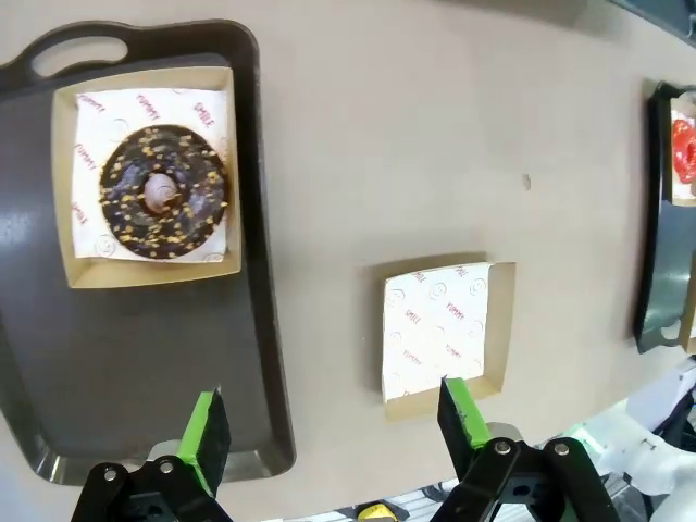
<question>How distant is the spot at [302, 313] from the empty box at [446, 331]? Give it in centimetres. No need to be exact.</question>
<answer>14 cm</answer>
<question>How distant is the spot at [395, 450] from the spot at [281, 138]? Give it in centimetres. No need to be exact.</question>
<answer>34 cm</answer>
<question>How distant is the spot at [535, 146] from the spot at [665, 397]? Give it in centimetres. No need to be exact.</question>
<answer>215 cm</answer>
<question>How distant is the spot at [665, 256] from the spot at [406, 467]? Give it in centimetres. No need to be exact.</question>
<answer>46 cm</answer>
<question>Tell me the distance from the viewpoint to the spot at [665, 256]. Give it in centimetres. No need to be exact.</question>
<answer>43 cm</answer>
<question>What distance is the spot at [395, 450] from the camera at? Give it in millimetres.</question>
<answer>400 mm</answer>
